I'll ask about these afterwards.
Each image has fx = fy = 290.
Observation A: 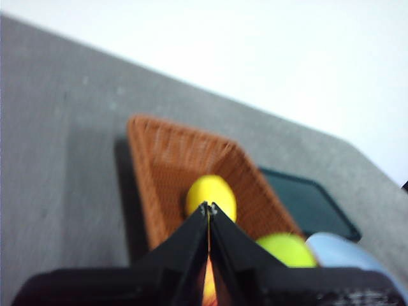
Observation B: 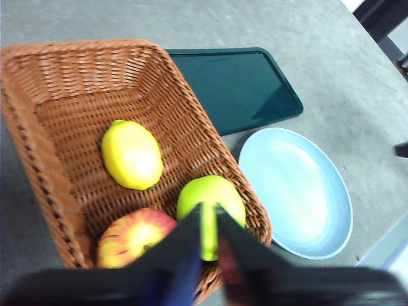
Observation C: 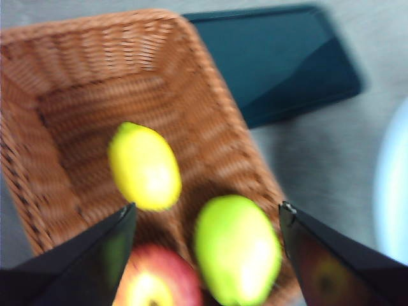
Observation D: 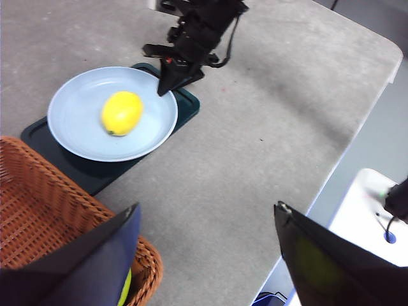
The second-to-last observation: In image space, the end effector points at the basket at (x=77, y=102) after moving up.
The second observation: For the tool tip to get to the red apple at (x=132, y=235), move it sixty millimetres to the left, sixty-nine millimetres down and seventy-seven millimetres forward.
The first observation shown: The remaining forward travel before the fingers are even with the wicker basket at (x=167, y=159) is two hundred eighty millimetres.
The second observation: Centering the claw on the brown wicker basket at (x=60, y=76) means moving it one hundred sixty-five millimetres to the left and thirty-eight millimetres up.
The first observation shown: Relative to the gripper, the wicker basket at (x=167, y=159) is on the left.
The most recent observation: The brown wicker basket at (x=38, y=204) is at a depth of three hundred eighty-nine millimetres.
